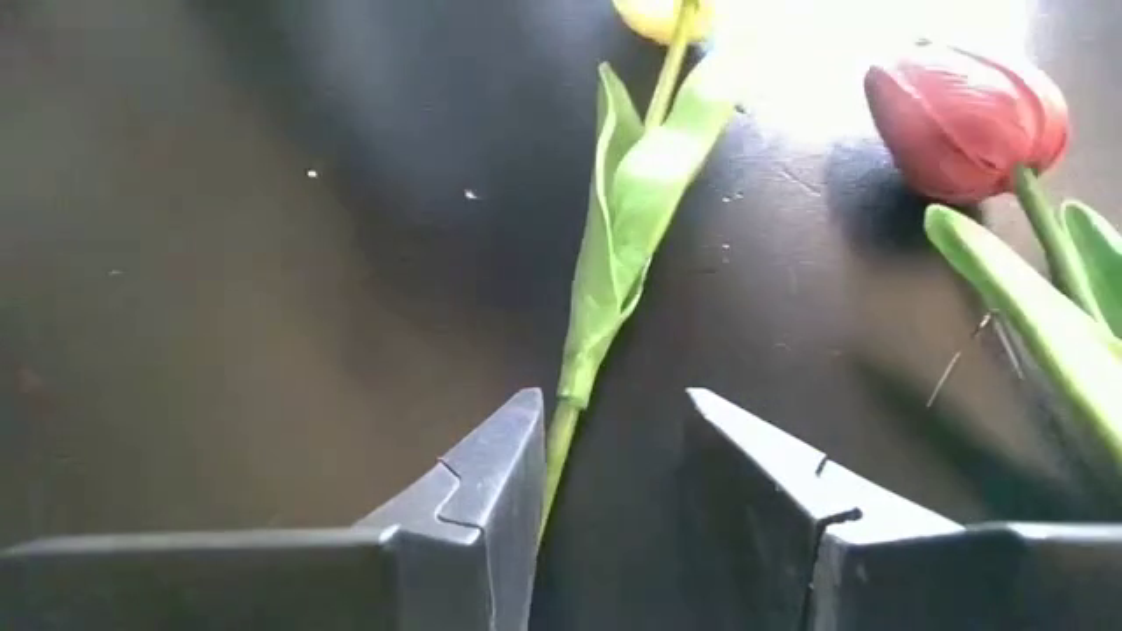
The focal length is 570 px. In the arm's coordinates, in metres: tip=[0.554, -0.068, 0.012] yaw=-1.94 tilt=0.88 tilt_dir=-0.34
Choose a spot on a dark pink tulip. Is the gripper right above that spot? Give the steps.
Dark pink tulip: pixel (965, 120)
Going straight down, the gripper lands at: (625, 424)
Offset right in the picture: about 0.076 m
Offset up in the picture: about 0.062 m
Picture right, in the arm's axes = (cos(yaw), sin(yaw)) = (cos(-1.94), sin(-1.94)) = (-0.361, -0.933)
Picture up, in the arm's axes = (-sin(yaw), cos(yaw)) = (0.933, -0.361)
Move = offset right * picture right + offset up * picture up = 0.076 * (-0.361, -0.933) + 0.062 * (0.933, -0.361) = (0.030, -0.093) m
New position = tip + move = (0.554, -0.068) + (0.030, -0.093) = (0.584, -0.161) m
Distance to move = sqrt(0.030^2 + (-0.093)^2) = 0.098 m
Lined up (within 0.02 m)? 0.098 >= 0.02, so no
